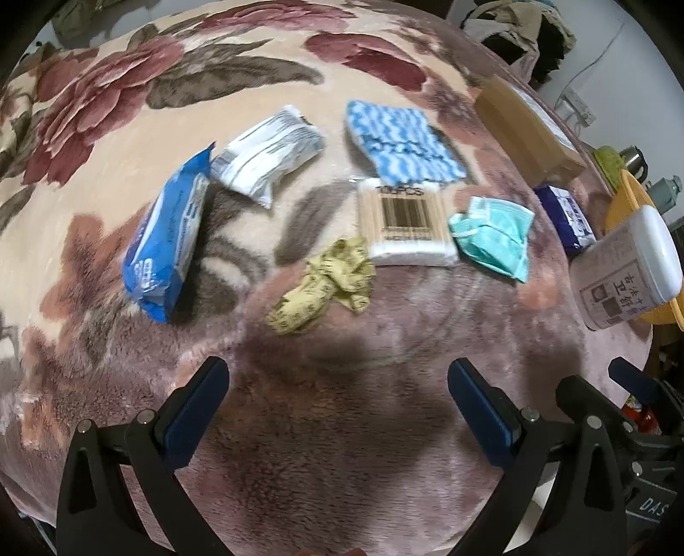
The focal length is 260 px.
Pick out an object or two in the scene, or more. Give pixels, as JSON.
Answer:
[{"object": "floral blanket", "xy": [128, 107]}]

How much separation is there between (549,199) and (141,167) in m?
0.494

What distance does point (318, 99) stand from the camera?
0.233m

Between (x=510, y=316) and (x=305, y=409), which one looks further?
(x=510, y=316)

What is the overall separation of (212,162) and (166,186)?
4.3 centimetres

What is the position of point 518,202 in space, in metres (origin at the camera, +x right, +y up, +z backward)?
(0.190, 0.089, -0.228)

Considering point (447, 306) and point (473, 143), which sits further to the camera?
point (473, 143)

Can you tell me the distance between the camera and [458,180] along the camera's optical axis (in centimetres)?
22.9

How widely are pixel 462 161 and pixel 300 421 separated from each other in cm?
28.4

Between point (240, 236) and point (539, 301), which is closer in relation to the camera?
point (240, 236)

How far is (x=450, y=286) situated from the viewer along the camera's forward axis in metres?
0.205

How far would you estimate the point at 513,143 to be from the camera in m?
0.268

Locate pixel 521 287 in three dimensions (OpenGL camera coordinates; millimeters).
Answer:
(168, -2, -206)

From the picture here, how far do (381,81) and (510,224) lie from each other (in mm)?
237

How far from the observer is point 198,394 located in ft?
0.262

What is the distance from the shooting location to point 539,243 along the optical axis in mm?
219

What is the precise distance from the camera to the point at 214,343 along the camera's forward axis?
16.5 centimetres

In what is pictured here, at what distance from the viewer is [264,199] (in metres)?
0.167
